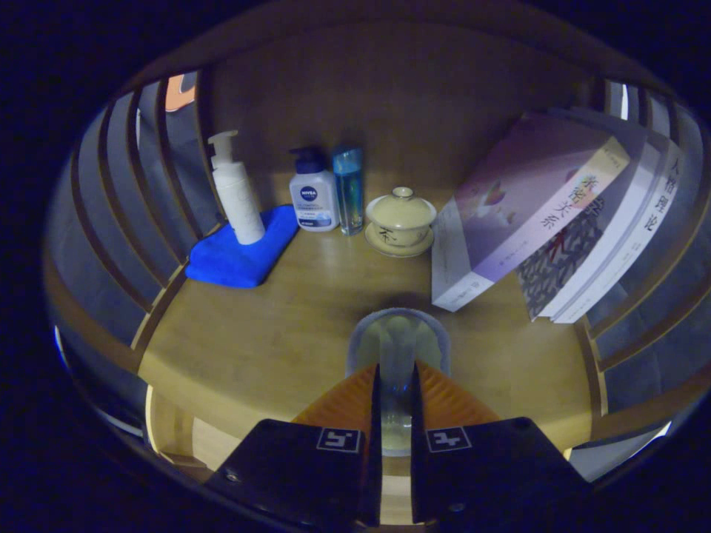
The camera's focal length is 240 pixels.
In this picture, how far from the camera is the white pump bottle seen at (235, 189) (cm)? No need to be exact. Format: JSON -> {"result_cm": 26}
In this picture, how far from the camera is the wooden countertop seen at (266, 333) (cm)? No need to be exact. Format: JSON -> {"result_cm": 23}
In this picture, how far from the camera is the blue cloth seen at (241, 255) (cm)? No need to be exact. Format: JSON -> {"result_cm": 29}
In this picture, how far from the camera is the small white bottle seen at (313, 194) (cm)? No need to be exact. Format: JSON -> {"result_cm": 29}
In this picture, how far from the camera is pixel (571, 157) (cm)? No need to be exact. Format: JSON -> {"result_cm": 10}
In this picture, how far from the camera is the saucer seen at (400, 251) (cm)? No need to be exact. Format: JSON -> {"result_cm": 28}
